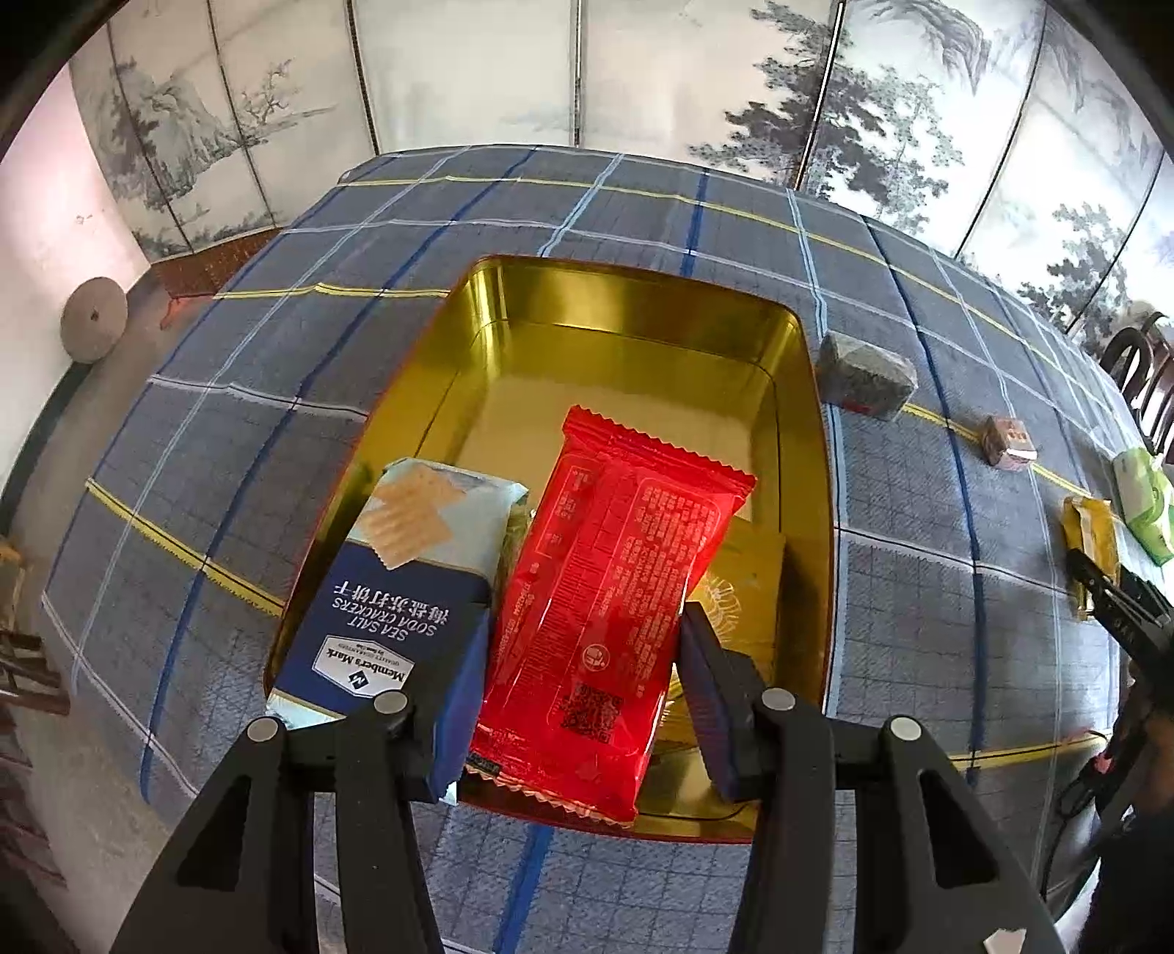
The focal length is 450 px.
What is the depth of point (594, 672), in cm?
10.3
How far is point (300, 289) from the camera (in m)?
0.289
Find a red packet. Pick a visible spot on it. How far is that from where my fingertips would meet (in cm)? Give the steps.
Where the fingertips would meet: pixel (584, 616), depth ≈ 13.1 cm
Red packet: pixel (633, 514), depth ≈ 11.6 cm
Ahead = object depth - fingertip depth = 11.6 - 13.1 = -1.5 cm
Right of the fingertips ≈ 1.3 cm
Down from the fingertips ≈ -3.1 cm
Straight-line distance = √(ahead² + right² + down²) = √((-1.5)² + 1.3² + (-3.1)²) = 3.7 cm
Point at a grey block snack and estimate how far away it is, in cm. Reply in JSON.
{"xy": [866, 379], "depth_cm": 21.2}
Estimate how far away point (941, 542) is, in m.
0.194
